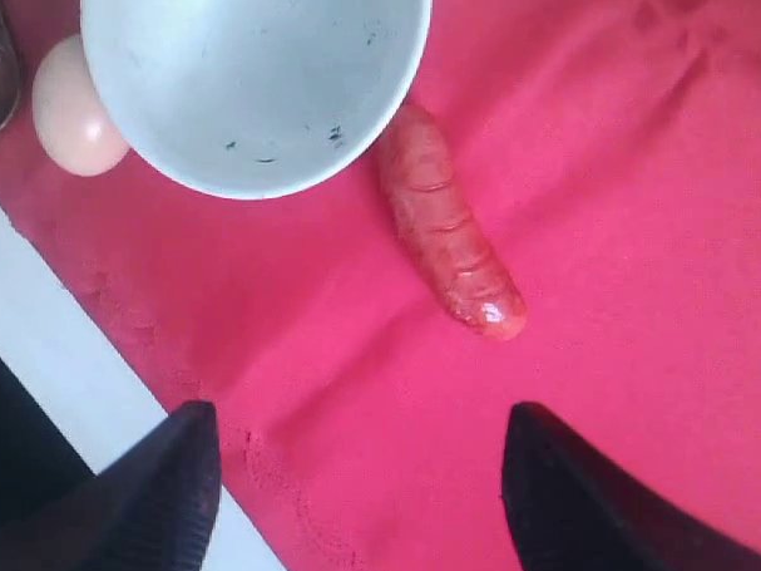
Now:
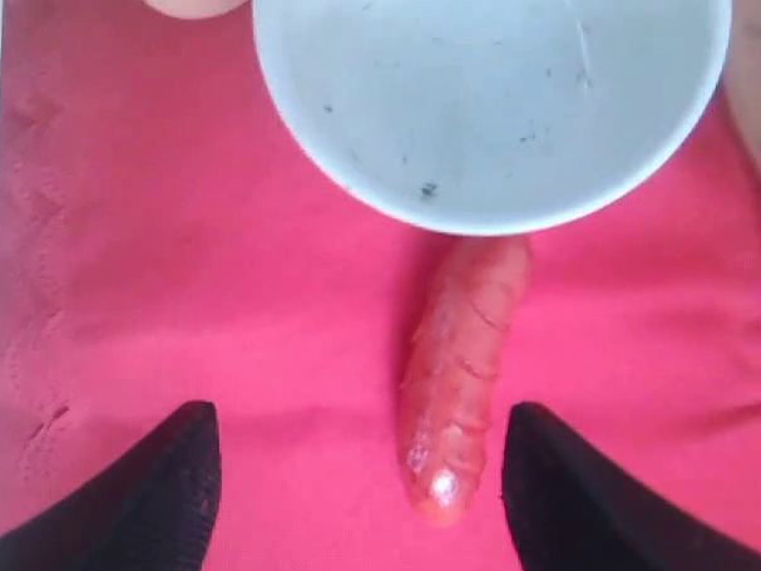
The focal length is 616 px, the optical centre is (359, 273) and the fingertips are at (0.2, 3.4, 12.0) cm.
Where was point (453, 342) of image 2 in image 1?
[418, 222]
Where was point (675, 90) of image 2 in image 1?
out of view
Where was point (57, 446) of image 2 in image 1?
[262, 456]
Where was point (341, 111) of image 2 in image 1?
[241, 138]
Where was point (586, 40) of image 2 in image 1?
out of view
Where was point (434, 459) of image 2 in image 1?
[467, 303]
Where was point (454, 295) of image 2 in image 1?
[398, 191]
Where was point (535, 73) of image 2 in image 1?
out of view
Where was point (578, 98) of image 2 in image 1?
out of view
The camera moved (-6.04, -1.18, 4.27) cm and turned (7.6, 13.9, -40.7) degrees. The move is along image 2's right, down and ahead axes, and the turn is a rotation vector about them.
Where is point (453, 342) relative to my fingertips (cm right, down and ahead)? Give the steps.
In image 1: (418, 222)
Lens distortion: small
Corrected for the turn = (418, 222) rotated by (-7.6, -13.9, 40.7) degrees = (271, 297)
Disparity in x = 271 - 453 = -182 px
Pixels from centre = 271 - 359 = -88 px
Depth = (focal length · move right - pixels from centre · move ahead) / disparity = (616 · (-6.04) - (-88) · 4.27) / (-182) = (-3720.64 - (-375.76)) / (-182) = -3344.88 / (-182) = 18.4 cm
Right of the camera = (x - centre x) · depth / focal length = (453 - 359) · 18.4 / 616 = 2.8 cm
Down from the camera = (y - centre y) · depth / focal length = (342 - 273) · 18.4 / 616 = 2.1 cm
Offset = (right, down, depth) - fingertips = (2.8, 2.1, 18.4) - (0.2, 3.4, 12.0) = (2.6, -1.3, 6.4) cm
Would the fingertips close on that exact spot? no
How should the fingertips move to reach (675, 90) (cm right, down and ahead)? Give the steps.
In image 1: out of view, so can't triangulate
Estimated depth ≈ 17.1 cm
Right of the camera ≈ 8.6 cm
Down from the camera ≈ -5.0 cm
Offset = (right, down, depth) - fingertips = (8.6, -5.0, 17.1) - (0.2, 3.4, 12.0) = (8.4, -8.4, 5.1) cm
Would the fingertips close on that exact spot? no
